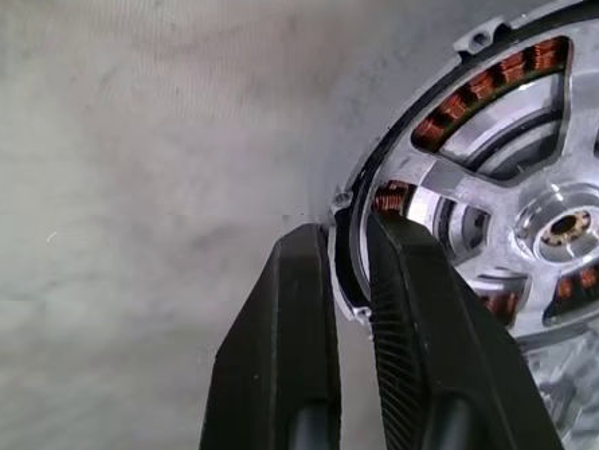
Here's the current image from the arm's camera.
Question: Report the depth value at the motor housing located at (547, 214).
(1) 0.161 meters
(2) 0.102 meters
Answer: (2)

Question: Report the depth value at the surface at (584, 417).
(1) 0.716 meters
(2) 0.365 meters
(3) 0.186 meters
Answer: (3)

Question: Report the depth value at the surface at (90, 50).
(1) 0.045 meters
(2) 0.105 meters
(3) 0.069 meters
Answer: (2)

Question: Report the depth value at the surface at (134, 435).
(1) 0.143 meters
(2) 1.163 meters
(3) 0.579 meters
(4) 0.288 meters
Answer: (1)

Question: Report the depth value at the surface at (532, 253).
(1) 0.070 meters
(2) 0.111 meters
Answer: (2)

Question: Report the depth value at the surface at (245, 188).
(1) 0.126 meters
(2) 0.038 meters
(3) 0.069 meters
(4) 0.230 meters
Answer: (1)

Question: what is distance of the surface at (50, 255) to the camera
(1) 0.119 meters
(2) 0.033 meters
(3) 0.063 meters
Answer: (1)

